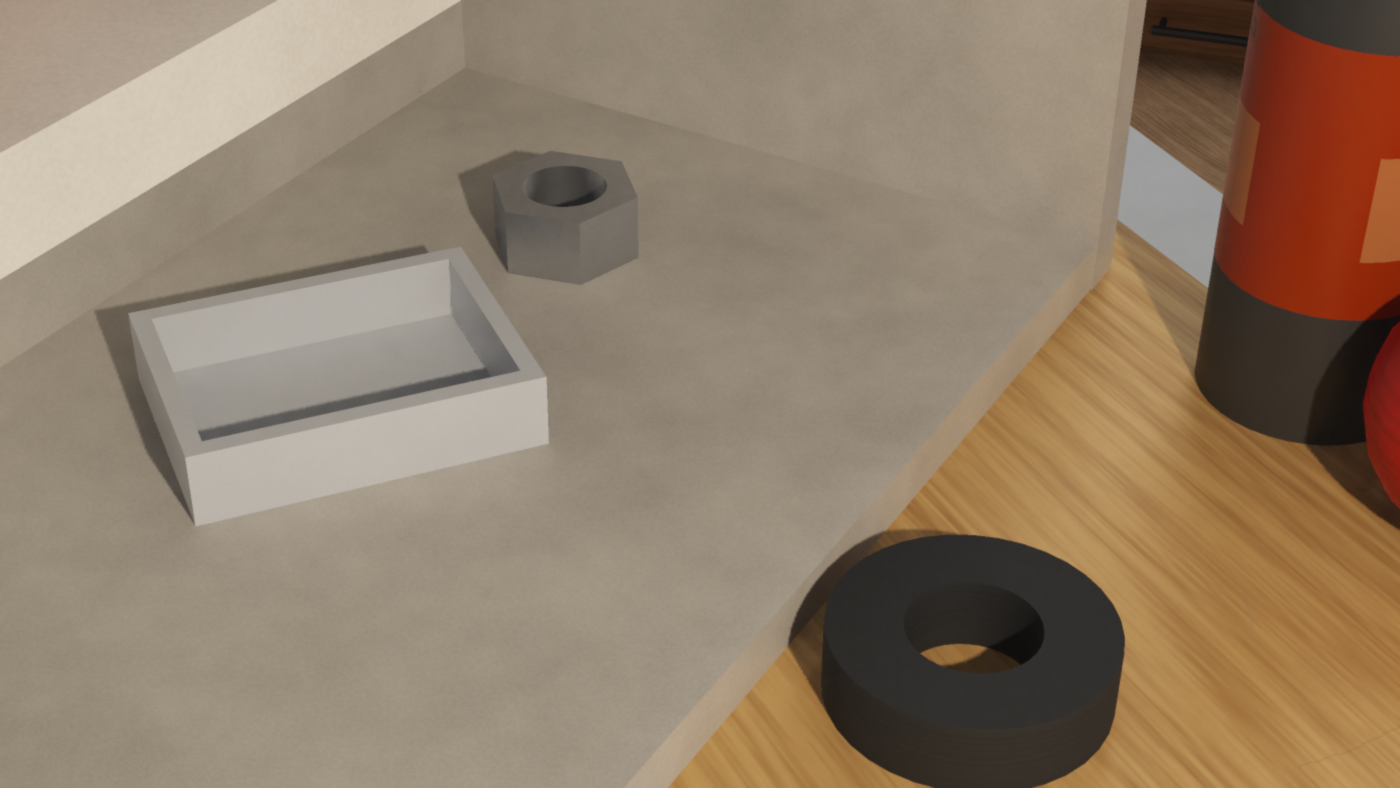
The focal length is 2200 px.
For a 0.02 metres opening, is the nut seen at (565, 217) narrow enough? no
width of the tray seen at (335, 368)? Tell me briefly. Somewhere near 0.094 metres.
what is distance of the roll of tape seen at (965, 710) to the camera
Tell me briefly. Looks like 0.478 metres.
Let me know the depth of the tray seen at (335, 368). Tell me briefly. Depth: 0.588 metres.
